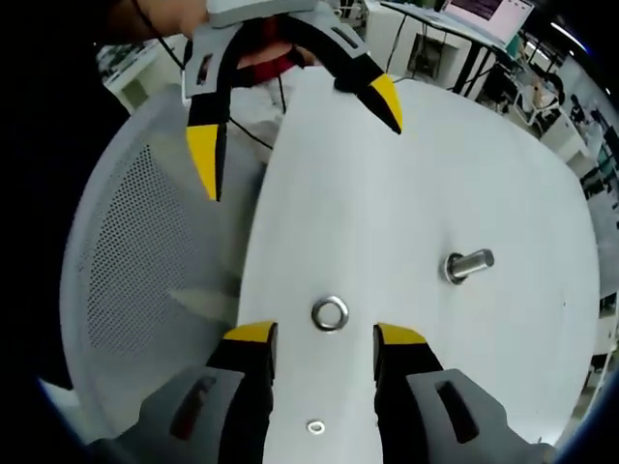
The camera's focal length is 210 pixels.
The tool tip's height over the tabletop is 0.06 m.
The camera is 0.20 m above the tabletop.
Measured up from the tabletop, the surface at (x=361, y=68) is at 0.13 m.
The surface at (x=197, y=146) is 0.13 m above the tabletop.
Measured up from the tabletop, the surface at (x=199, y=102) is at 0.14 m.
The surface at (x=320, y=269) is 0.00 m above the tabletop.
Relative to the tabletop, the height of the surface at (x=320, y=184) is 0.00 m.
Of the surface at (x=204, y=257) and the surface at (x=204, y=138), the surface at (x=204, y=138) is higher.
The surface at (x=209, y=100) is 0.14 m above the tabletop.
